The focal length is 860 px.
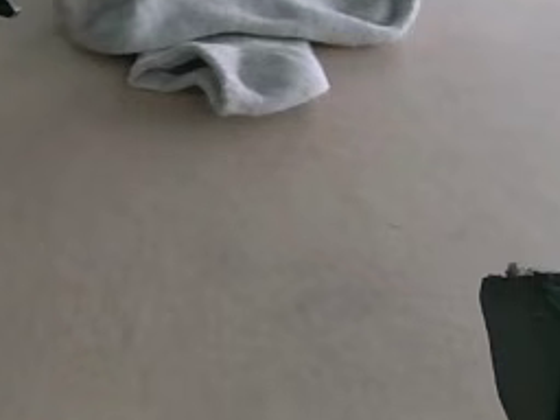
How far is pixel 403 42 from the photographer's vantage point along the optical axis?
0.425 meters

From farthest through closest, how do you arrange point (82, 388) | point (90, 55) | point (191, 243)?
point (90, 55) > point (191, 243) > point (82, 388)

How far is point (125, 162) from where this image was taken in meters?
0.326

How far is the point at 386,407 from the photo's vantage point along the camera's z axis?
246 mm

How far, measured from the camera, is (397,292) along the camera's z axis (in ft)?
0.938

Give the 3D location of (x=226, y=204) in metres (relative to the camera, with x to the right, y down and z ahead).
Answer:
(-0.020, -0.002, 0.313)

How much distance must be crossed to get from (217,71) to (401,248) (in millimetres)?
114

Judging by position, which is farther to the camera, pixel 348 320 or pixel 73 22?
pixel 73 22

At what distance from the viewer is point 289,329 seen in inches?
10.52

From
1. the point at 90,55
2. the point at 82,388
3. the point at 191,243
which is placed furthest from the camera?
the point at 90,55

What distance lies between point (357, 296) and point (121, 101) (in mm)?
140

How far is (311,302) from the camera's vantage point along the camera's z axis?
27.7cm

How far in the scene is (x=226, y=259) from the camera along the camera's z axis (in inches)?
11.37

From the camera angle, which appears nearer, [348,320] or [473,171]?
[348,320]

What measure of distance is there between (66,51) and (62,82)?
0.095 ft

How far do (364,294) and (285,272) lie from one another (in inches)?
1.02

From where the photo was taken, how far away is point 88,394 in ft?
0.774

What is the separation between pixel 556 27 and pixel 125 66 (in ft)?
0.727

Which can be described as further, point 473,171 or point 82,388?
point 473,171

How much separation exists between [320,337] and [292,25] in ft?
0.644

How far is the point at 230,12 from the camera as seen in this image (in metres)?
0.419

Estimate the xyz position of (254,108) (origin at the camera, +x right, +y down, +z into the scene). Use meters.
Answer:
(-0.011, -0.042, 0.360)

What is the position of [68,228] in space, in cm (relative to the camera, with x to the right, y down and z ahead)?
(-7.4, 0.7, 29.3)
